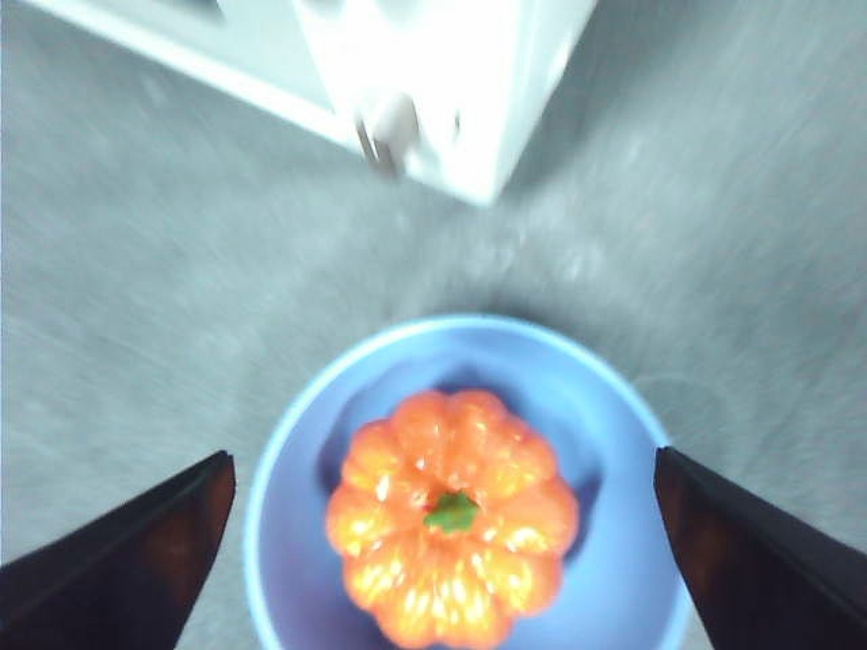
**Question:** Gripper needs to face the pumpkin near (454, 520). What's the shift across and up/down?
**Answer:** 0.1 inches right / 1.9 inches down.

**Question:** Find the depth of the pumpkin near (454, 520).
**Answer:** 7.2 inches.

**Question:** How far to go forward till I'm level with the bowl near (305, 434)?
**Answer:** 2.9 inches.

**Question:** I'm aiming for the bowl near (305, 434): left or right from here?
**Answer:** Left.

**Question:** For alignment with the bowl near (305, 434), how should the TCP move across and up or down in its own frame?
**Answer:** 1.9 inches left / 1.4 inches down.

